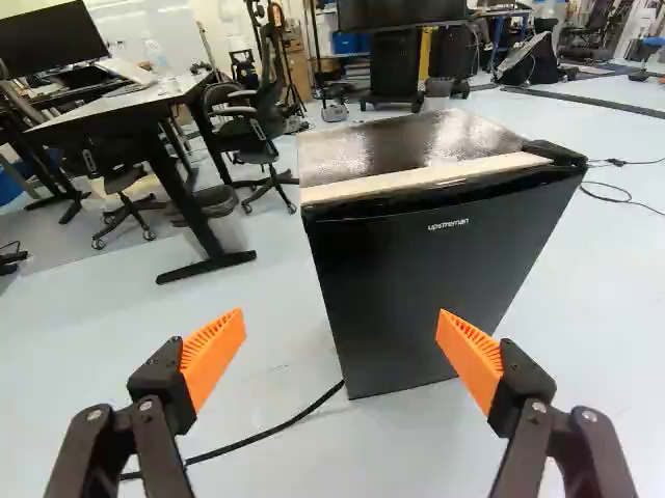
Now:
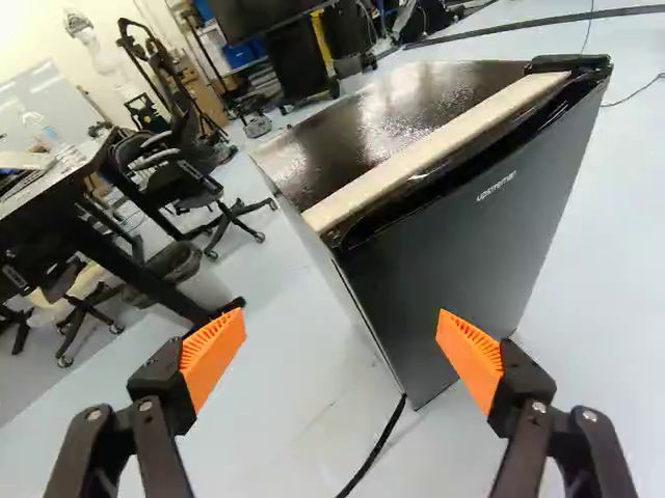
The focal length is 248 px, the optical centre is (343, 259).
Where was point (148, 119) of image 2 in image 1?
[244, 73]
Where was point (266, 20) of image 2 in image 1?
[379, 21]
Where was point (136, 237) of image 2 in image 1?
[194, 168]
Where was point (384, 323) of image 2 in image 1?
[332, 294]
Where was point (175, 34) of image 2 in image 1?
[297, 6]
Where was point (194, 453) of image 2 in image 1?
hidden
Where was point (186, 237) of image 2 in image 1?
[233, 184]
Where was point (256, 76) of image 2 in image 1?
[352, 67]
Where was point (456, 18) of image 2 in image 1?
[566, 78]
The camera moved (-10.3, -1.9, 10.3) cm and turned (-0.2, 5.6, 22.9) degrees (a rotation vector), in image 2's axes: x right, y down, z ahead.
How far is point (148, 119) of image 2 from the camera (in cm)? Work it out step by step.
Match in image 1: (244, 73)
Lens distortion: small
Without the rotation = (244, 73) rotated by (0.2, -5.6, -22.9) degrees = (145, 122)
Shift in x = 145 − 148 = -3 px, too small to triangulate
Depth ≈ 226.9 cm
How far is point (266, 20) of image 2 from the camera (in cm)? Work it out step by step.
Match in image 1: (379, 21)
Lens distortion: too large to triangulate
Depth ≈ 248.2 cm
